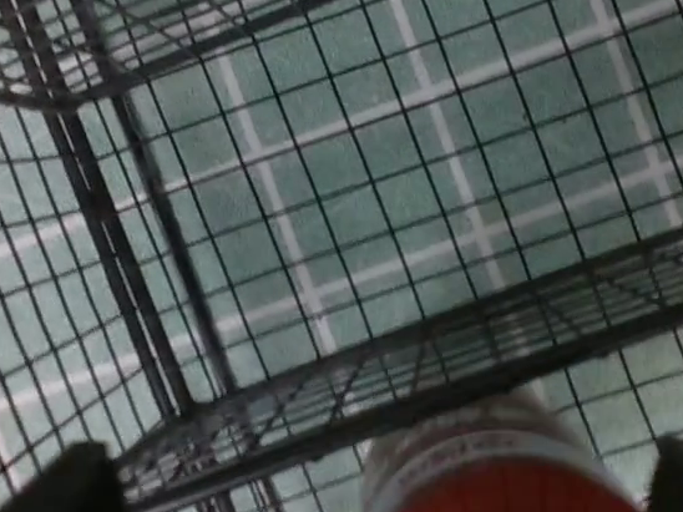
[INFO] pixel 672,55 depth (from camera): 28.5cm.
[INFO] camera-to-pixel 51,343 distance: 28.5cm.
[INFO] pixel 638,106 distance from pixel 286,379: 11.5cm.
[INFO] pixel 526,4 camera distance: 28.7cm.
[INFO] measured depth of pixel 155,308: 30.2cm.
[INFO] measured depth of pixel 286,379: 29.1cm.
